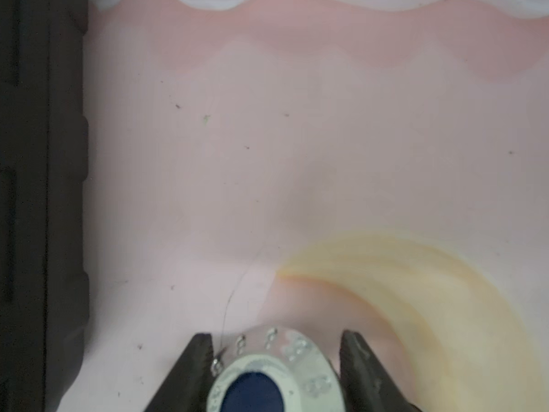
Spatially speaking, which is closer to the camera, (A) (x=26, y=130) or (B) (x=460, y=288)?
(A) (x=26, y=130)

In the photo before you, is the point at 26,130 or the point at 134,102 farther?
the point at 134,102

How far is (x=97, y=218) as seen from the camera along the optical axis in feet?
0.497

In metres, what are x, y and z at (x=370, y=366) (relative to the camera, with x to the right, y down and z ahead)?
(0.024, 0.037, 0.081)

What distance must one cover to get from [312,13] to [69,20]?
0.113 metres

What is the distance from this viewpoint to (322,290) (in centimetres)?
14.8

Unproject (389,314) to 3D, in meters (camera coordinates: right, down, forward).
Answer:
(0.054, 0.046, 0.148)

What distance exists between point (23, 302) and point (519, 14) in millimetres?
241

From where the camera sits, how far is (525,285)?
0.146 metres

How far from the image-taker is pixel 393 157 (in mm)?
148

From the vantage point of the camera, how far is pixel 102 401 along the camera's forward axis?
152 millimetres

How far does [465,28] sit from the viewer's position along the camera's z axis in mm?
147

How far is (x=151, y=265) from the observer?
15.0 centimetres

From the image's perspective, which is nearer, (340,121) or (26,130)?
(26,130)

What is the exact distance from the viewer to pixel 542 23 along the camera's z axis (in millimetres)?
146

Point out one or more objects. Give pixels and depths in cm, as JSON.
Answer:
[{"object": "white dial", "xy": [267, 401], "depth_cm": 7.4}]

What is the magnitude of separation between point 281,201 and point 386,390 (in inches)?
3.48

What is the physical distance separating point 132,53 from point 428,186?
0.528 ft
